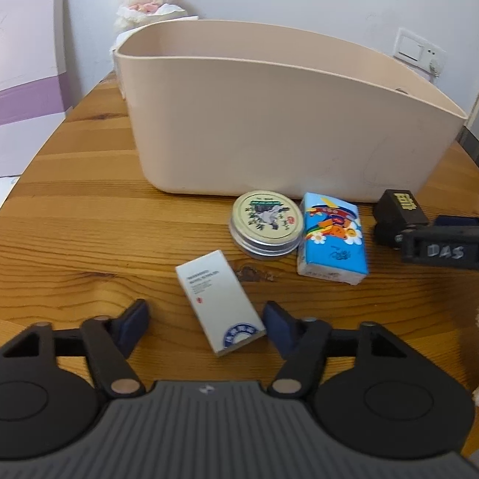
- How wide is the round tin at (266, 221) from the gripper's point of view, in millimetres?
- About 49 millimetres across.
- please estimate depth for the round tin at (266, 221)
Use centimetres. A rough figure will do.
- The round tin at (266, 221) sits about 18 centimetres away.
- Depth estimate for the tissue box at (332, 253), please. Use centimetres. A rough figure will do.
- 17 centimetres or so.
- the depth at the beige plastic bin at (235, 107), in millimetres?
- The camera is 145 millimetres from the beige plastic bin at (235, 107).
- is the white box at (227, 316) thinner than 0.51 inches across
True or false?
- False
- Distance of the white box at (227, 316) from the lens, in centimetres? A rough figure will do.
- Approximately 15 centimetres.
